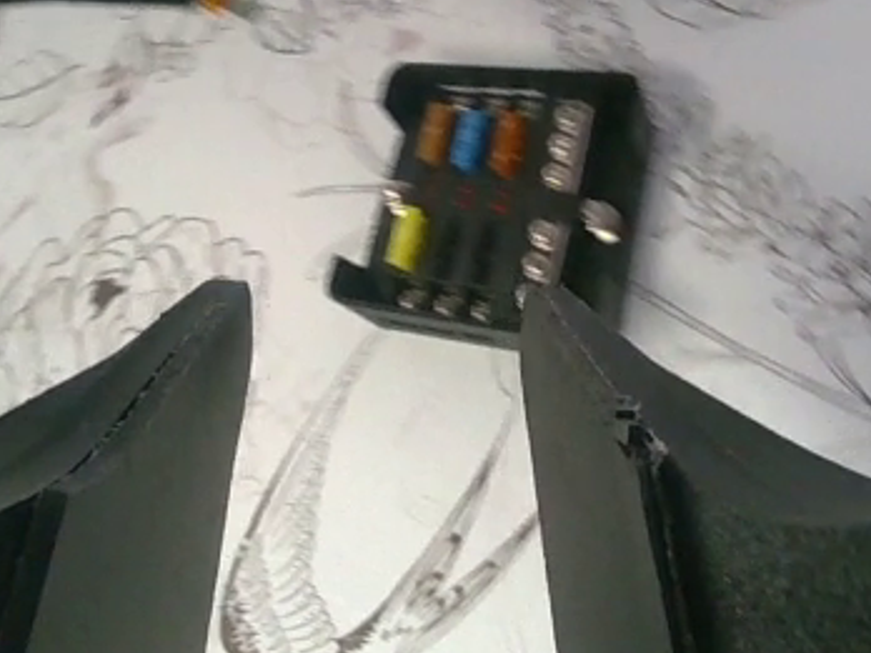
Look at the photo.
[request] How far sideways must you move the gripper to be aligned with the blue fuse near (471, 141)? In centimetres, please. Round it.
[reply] 3 centimetres right
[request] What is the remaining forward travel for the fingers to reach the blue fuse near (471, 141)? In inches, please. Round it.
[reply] about 5 inches
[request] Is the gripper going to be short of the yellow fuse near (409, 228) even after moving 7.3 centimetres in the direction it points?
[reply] yes
